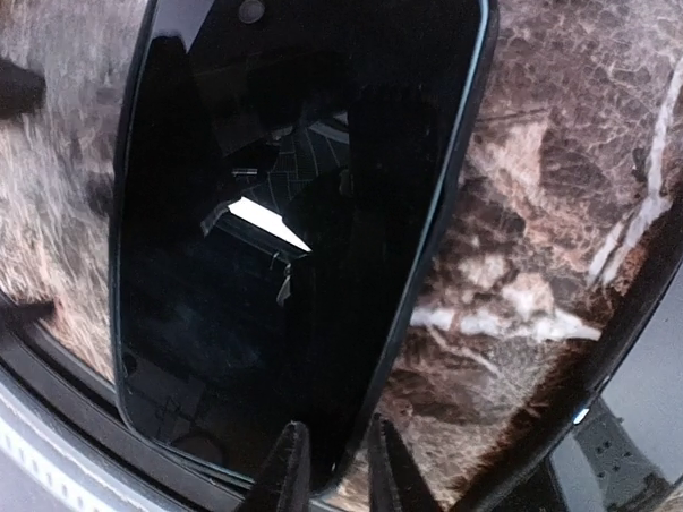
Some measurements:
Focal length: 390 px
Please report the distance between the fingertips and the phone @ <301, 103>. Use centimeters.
8.2 centimeters
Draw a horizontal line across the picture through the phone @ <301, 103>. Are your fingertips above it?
no
